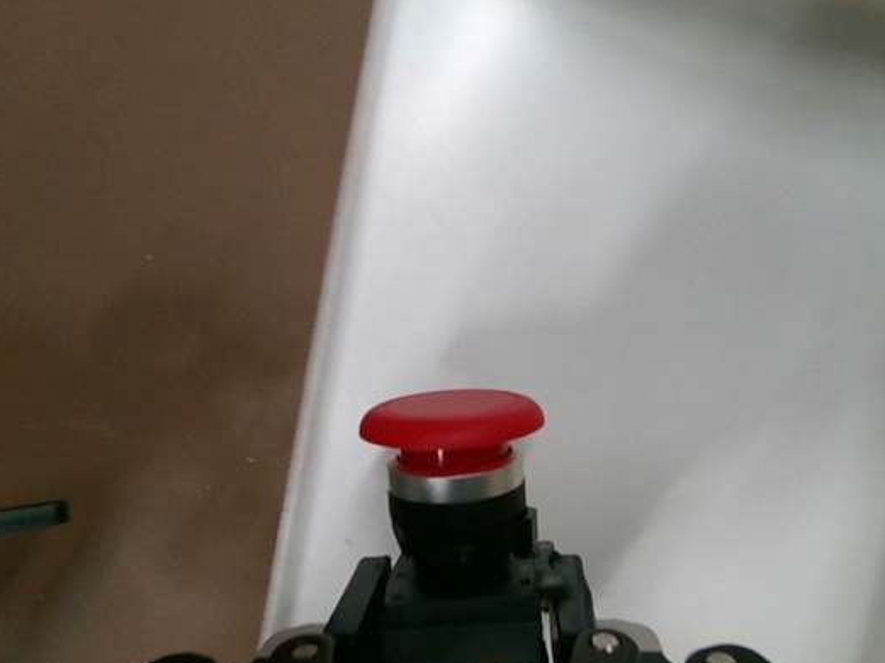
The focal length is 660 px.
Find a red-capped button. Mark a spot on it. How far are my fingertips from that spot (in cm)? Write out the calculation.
Where the fingertips would meet: at (468, 590), depth ≈ 16.4 cm
Red-capped button: at (445, 432), depth ≈ 13.0 cm
Ahead = object depth − fingertip depth = 13.0 − 16.4 = -3.4 cm
Right of the fingertips ≈ -0.2 cm
Down from the fingertips ≈ -4.4 cm
Total distance = √(ahead² + right² + down²) = √((-3.4)² + (-0.2)² + (-4.4)²) = 5.6 cm
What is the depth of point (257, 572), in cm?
33.3
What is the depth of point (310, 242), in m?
0.320
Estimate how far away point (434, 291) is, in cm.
28.4
